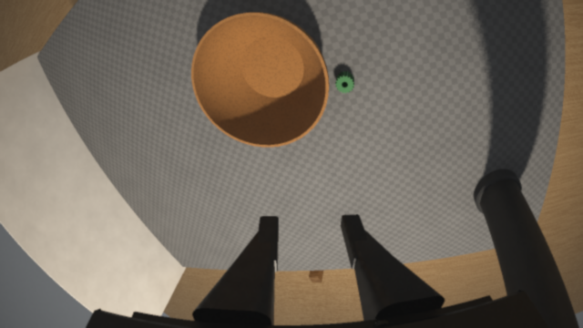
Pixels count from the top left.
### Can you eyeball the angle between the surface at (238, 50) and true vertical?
45 deg

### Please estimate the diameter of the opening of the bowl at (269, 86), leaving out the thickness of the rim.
16 cm

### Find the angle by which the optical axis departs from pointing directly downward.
39 deg

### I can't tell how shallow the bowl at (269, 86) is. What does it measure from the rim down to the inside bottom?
7 cm

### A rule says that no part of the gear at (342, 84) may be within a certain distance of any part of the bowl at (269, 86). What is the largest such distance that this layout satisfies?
2 cm

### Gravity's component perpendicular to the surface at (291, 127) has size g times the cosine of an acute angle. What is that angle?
69 deg

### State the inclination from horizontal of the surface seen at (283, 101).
44 deg

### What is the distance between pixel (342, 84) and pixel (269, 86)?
10 cm

